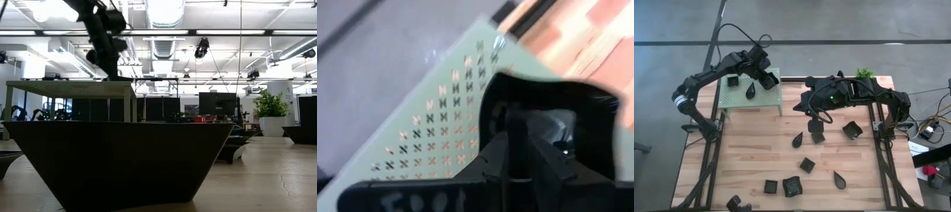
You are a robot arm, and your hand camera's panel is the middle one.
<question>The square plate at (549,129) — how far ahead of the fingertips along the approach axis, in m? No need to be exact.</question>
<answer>0.02</answer>
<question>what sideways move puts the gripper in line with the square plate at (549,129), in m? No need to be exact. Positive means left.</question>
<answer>-0.02</answer>
